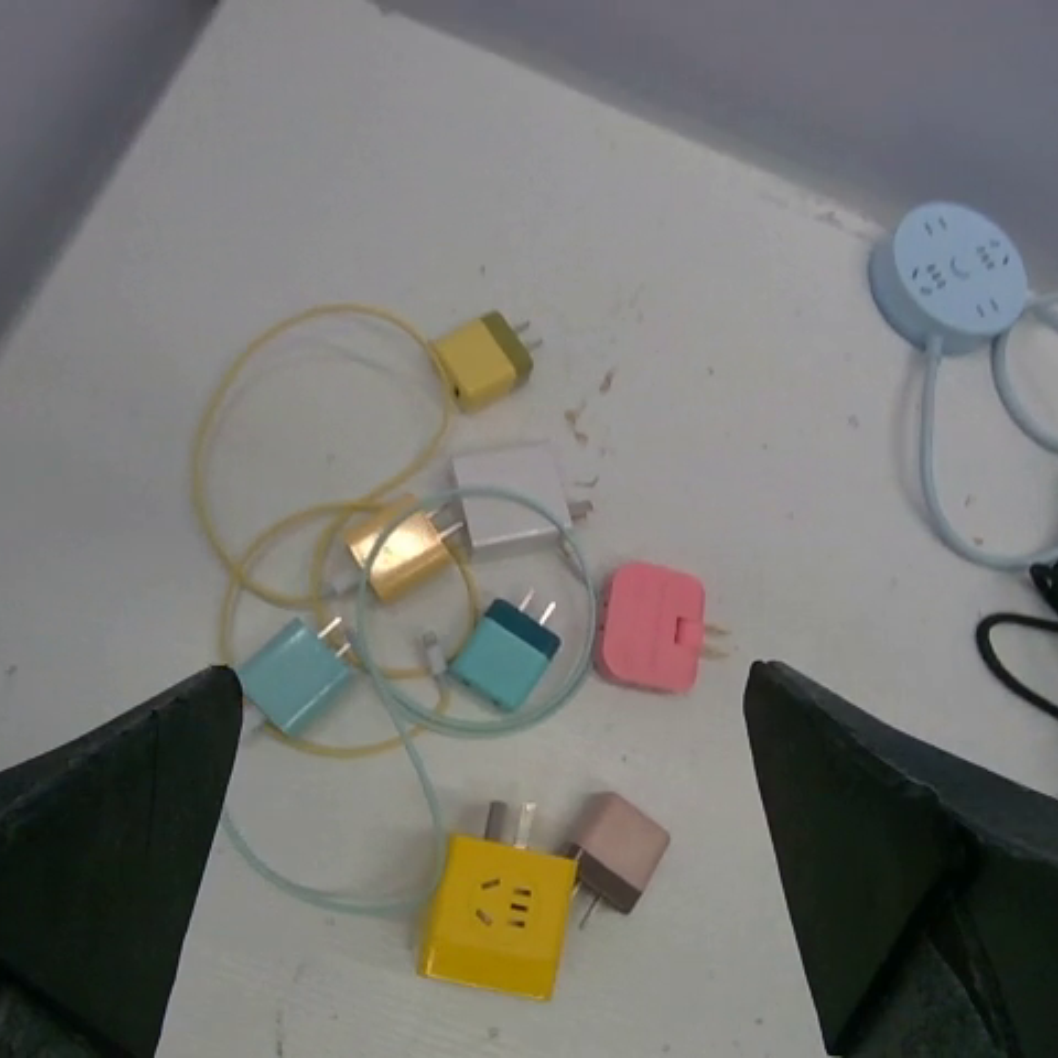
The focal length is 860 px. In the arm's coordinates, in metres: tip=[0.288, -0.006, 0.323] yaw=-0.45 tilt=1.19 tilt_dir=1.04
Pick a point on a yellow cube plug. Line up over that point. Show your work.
Yellow cube plug: pixel (497, 920)
Spot straight below the gripper: (402, 783)
Gap right in the image ~ 0.039 m
Gap up in the image ~ -0.059 m
Image right, in the arm's axes = (cos(yaw), sin(yaw)) = (cos(-0.45), sin(-0.45)) = (0.900, -0.435)
Image up, in the arm's axes = (-sin(yaw), cos(yaw)) = (0.435, 0.900)
Move = gap right * image right + gap up * image up = 0.039 * (0.900, -0.435) + (-0.059) * (0.435, 0.900) = (0.009, -0.070) m
Target = tip + move = (0.288, -0.006) + (0.009, -0.070) = (0.297, -0.076) m
Length of the move = sqrt(0.009**2 + (-0.070)**2) = 0.071 m
Lined up already (within 0.02 m)? 0.071 >= 0.02, so no
